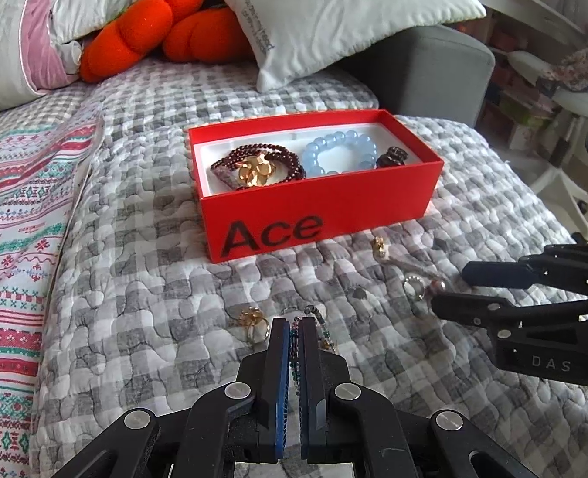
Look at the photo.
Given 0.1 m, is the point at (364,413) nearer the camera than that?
yes

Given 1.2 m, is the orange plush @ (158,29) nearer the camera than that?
yes

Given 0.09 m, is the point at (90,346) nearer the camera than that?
no

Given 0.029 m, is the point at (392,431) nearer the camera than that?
no

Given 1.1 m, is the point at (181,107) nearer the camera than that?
yes

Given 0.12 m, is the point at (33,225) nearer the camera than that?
no

